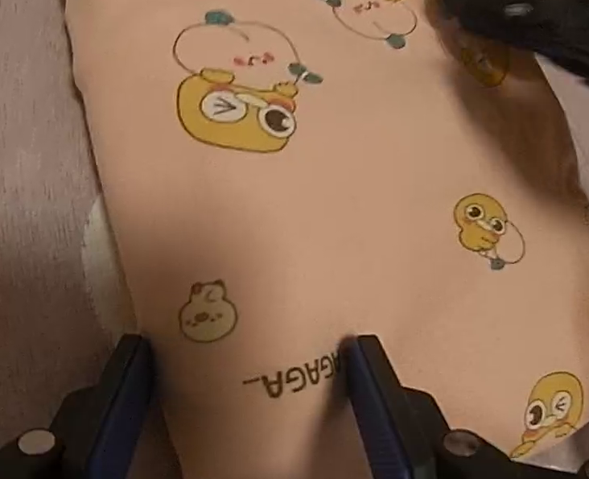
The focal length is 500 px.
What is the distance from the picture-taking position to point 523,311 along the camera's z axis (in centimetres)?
15.1

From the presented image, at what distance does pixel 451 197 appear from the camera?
6.17 inches

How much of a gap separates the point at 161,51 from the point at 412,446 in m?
0.115

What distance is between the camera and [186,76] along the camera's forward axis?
0.415 ft

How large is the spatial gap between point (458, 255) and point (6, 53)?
0.156 m

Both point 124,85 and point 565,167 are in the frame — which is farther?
point 565,167

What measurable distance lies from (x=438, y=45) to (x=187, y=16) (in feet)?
0.334

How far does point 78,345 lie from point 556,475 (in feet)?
0.361

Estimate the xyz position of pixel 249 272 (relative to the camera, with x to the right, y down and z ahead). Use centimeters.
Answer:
(-1.0, 0.8, 11.4)

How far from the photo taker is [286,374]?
10.9cm

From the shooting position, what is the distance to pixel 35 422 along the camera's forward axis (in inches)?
3.97

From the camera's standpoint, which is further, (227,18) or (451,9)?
(451,9)

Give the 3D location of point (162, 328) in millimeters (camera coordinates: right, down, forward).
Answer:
(-30, 21, 110)

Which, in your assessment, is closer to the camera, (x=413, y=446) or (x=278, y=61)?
(x=413, y=446)

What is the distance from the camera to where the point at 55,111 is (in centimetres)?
12.9

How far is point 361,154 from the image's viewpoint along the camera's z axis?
145 millimetres

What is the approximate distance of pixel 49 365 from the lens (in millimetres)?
107
